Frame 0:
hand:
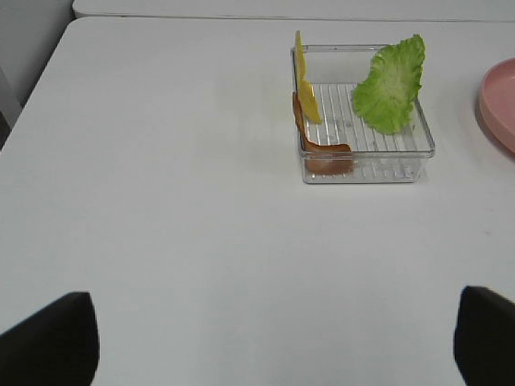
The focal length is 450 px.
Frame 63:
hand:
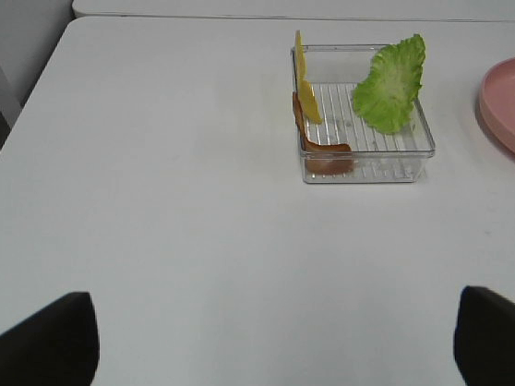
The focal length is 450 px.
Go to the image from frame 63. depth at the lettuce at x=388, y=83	511 mm
